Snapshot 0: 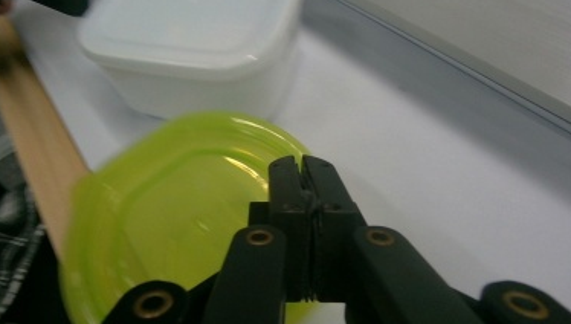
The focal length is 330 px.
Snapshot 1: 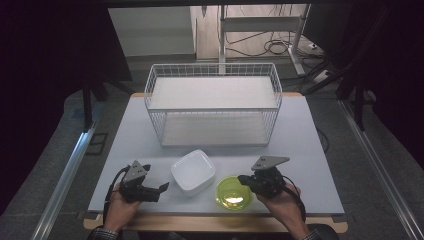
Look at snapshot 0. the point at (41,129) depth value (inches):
10.2
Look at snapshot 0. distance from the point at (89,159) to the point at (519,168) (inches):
10.7
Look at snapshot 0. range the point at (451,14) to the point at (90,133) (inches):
10.8
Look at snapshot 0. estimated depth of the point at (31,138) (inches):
10.1
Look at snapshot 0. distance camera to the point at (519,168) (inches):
7.7
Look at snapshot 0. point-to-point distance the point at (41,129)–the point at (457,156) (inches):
12.1
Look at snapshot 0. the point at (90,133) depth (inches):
9.2
